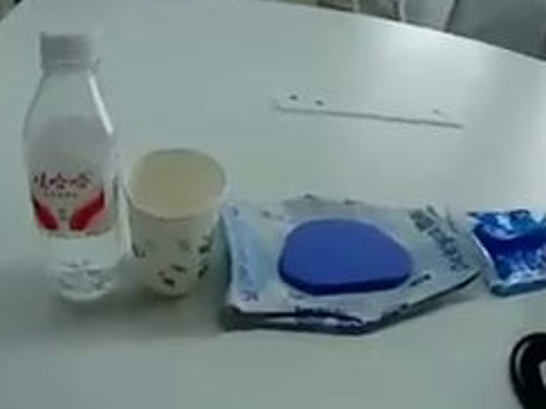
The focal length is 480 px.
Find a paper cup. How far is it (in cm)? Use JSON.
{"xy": [176, 219], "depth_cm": 25.4}
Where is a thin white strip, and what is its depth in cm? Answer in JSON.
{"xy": [369, 113], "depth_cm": 62.1}
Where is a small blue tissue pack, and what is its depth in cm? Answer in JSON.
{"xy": [517, 248], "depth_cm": 43.3}
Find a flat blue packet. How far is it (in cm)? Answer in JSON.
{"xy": [342, 259], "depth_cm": 36.5}
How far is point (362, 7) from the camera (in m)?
2.958
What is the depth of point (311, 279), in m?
0.341
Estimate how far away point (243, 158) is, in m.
0.462
